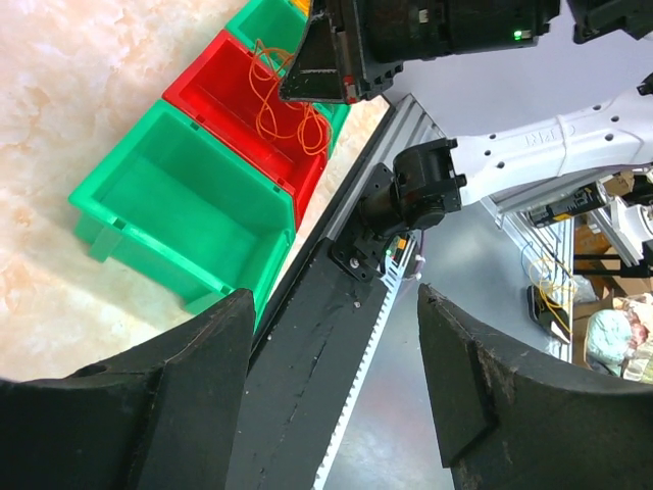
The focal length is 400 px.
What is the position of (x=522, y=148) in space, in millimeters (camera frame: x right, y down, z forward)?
(199, -101, 413)

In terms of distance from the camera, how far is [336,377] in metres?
0.437

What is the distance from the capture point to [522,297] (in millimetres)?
758

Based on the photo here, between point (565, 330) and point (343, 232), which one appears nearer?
point (343, 232)

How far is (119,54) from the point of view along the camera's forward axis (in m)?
0.402

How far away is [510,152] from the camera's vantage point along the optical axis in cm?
41.6

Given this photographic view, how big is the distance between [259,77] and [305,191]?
5.10 inches

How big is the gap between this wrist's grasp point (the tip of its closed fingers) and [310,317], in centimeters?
30.3

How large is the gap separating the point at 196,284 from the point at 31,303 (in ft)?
0.391

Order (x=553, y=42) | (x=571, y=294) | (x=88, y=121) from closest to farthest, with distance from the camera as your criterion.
(x=88, y=121)
(x=553, y=42)
(x=571, y=294)

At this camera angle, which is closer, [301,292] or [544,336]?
[301,292]

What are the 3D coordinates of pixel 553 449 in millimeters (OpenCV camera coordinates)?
(33, 30, 58)

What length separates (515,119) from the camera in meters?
0.707

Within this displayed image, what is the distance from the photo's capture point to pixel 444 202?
0.443 m

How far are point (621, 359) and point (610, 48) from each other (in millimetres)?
2273

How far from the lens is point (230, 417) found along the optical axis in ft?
0.381

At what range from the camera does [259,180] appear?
36.2cm

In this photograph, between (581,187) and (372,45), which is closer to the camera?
(372,45)

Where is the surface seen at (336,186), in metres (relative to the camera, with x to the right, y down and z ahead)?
(0.006, -0.081, 0.545)

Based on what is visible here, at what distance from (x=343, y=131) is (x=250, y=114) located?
0.170 metres

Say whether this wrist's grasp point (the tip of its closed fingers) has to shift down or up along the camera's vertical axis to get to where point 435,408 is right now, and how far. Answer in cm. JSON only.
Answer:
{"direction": "down", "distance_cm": 3.1}

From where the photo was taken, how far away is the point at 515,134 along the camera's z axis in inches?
16.57

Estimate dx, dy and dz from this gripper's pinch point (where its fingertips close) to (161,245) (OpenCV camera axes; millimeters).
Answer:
(-125, -19, 140)

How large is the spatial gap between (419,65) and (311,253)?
0.432 m

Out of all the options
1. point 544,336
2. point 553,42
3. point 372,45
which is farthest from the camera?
point 544,336

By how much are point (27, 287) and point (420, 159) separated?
1.254 feet

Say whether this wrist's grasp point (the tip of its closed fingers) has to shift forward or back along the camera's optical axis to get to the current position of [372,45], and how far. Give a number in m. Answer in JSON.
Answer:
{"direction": "forward", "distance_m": 0.124}
